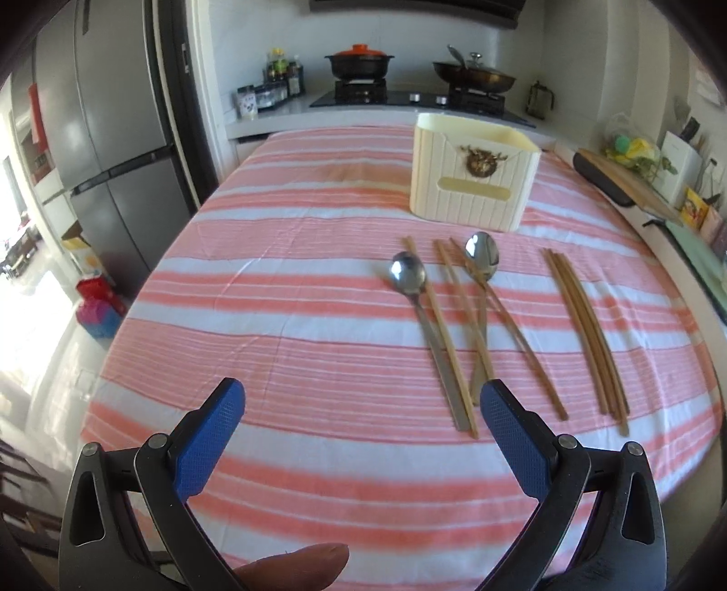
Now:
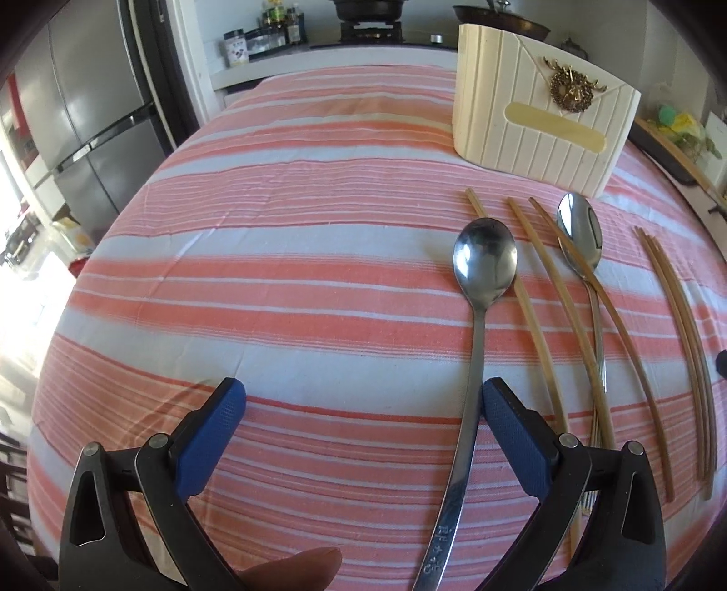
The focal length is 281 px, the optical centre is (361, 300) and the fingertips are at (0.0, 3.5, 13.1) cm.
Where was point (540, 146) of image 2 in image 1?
[463, 202]
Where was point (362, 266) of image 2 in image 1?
[347, 279]
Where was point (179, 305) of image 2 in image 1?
[245, 299]
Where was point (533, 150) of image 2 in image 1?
[459, 205]
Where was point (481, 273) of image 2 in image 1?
[406, 280]
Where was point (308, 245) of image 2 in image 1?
[319, 269]
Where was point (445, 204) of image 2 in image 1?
[395, 246]
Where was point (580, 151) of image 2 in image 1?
[492, 202]
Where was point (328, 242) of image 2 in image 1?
[330, 267]
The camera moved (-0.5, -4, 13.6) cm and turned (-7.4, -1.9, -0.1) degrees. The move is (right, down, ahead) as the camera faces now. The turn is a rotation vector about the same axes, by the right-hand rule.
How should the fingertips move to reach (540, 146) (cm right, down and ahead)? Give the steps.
Same point in image 1: (463, 202)
Lens distortion: too large to triangulate
Depth ~ 16.8 cm
Right of the camera ~ 14.6 cm
Down from the camera ~ -12.5 cm
From the fingertips = (right, down, depth) - fingertips = (14.6, -12.5, 16.8) - (0.0, 3.5, 13.1) = (14.6, -16.0, 3.7) cm
Is that point where the fingertips would close? no
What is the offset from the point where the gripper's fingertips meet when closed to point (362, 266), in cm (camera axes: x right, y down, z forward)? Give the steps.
Same point in image 1: (347, 279)
Lens distortion: small
Corrected for the turn = (347, 279) rotated by (7.4, 1.9, 0.1) degrees = (356, 242)
Shift in y = 242 - 266 = -24 px
Pixels from centre = 242 - 300 = -58 px
Depth = (focal length * move down - pixels from centre * move ahead) / shift = (281 * (-4) - (-58) * 13.6) / (-24) = (-1124 - (-788.8)) / (-24) = -335.2 / (-24) = 14.0 cm
Right of the camera = (x - centre x) * depth / focal length = (362 - 361) * 14.0 / 281 = 0.0 cm
Down from the camera = (y - centre y) * depth / focal length = (266 - 300) * 14.0 / 281 = -1.7 cm
From the fingertips = (right, down, depth) - fingertips = (0.0, -1.7, 14.0) - (0.0, 3.5, 13.1) = (0.0, -5.2, 0.9) cm
Is that point where the fingertips would close? no
